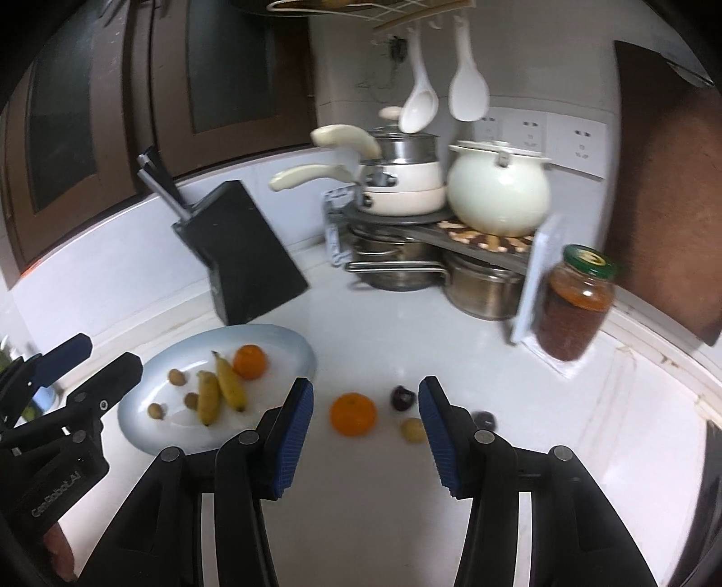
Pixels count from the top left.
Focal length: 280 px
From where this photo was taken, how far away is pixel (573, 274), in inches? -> Pixel (573, 274) sits about 10.6 in away.
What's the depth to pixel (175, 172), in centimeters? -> Roughly 39.5 cm from the viewpoint.
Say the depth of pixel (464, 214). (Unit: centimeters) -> 36.7 cm, roughly.
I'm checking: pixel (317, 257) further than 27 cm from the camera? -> Yes
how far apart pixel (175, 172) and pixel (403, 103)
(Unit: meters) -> I'd say 0.449 m.
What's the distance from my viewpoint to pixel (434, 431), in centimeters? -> It's 9.1 cm away.
